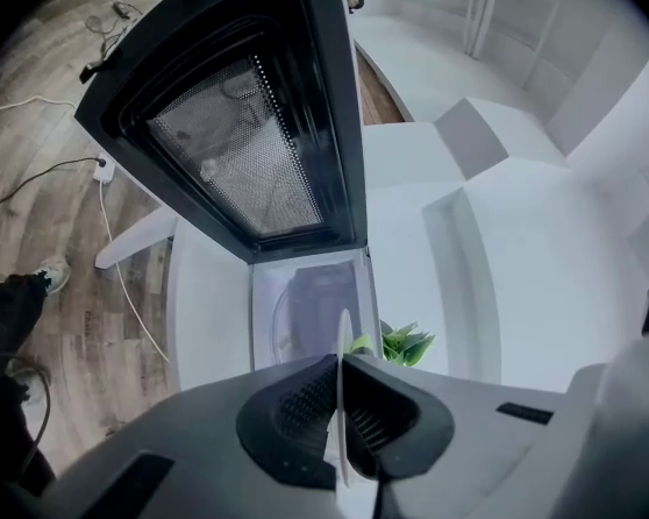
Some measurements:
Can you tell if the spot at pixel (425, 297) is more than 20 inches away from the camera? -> Yep
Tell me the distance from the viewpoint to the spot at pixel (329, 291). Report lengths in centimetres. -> 30.6 centimetres
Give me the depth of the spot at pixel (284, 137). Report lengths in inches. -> 5.2 inches
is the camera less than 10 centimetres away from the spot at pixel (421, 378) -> Yep
